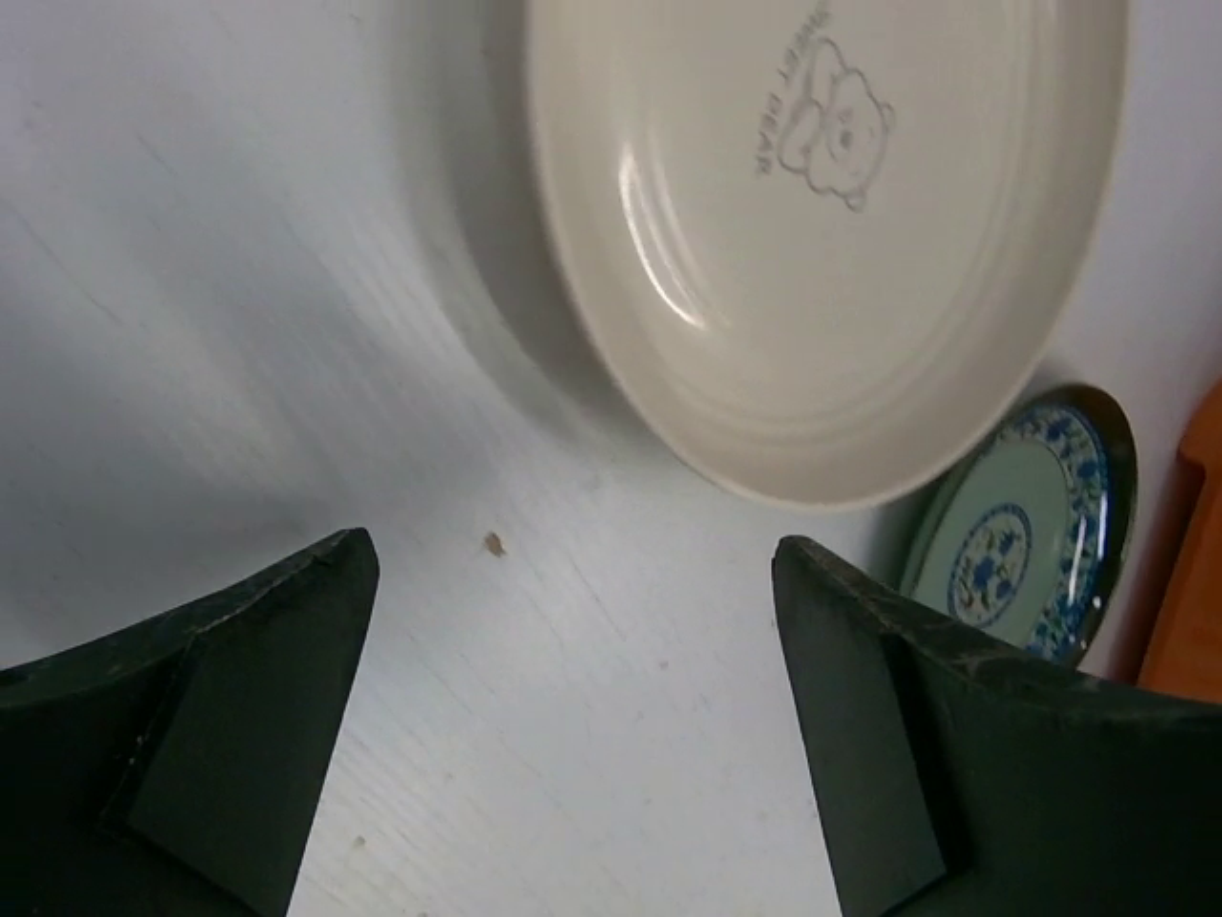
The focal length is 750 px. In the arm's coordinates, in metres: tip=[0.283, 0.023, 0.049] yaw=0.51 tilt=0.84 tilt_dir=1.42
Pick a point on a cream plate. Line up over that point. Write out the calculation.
Cream plate: at (823, 249)
Spot straight below the gripper: (493, 506)
Gap right in the picture: about 0.100 m
Gap up in the picture: about 0.058 m
Picture right, in the arm's axes = (cos(yaw), sin(yaw)) = (cos(0.51), sin(0.51)) = (0.873, 0.488)
Picture up, in the arm's axes = (-sin(yaw), cos(yaw)) = (-0.488, 0.873)
Move = gap right * picture right + gap up * picture up = 0.100 * (0.873, 0.488) + 0.058 * (-0.488, 0.873) = (0.059, 0.099) m
New position = tip + move = (0.283, 0.023) + (0.059, 0.099) = (0.342, 0.122) m
Length of the move = sqrt(0.059^2 + 0.099^2) = 0.115 m
Already lined up (within 0.02 m)? 0.115 >= 0.02, so no
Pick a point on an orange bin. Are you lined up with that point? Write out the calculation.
Orange bin: at (1196, 572)
Spot straight below the gripper: (493, 506)
Gap right in the picture: about 0.348 m
Gap up in the picture: about -0.087 m
Picture right, in the arm's axes = (cos(yaw), sin(yaw)) = (cos(0.51), sin(0.51)) = (0.873, 0.488)
Picture up, in the arm's axes = (-sin(yaw), cos(yaw)) = (-0.488, 0.873)
Move = gap right * picture right + gap up * picture up = 0.348 * (0.873, 0.488) + (-0.087) * (-0.488, 0.873) = (0.346, 0.094) m
New position = tip + move = (0.283, 0.023) + (0.346, 0.094) = (0.629, 0.117) m
Length of the move = sqrt(0.346^2 + 0.094^2) = 0.359 m
Lined up (within 0.02 m)? 0.359 >= 0.02, so no
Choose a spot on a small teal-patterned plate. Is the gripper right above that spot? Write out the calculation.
Small teal-patterned plate: at (1011, 545)
Spot straight below the gripper: (493, 506)
Gap right in the picture: about 0.221 m
Gap up in the picture: about -0.054 m
Picture right, in the arm's axes = (cos(yaw), sin(yaw)) = (cos(0.51), sin(0.51)) = (0.873, 0.488)
Picture up, in the arm's axes = (-sin(yaw), cos(yaw)) = (-0.488, 0.873)
Move = gap right * picture right + gap up * picture up = 0.221 * (0.873, 0.488) + (-0.054) * (-0.488, 0.873) = (0.219, 0.061) m
New position = tip + move = (0.283, 0.023) + (0.219, 0.061) = (0.502, 0.084) m
Length of the move = sqrt(0.219^2 + 0.061^2) = 0.227 m
Lined up (within 0.02 m)? 0.227 >= 0.02, so no
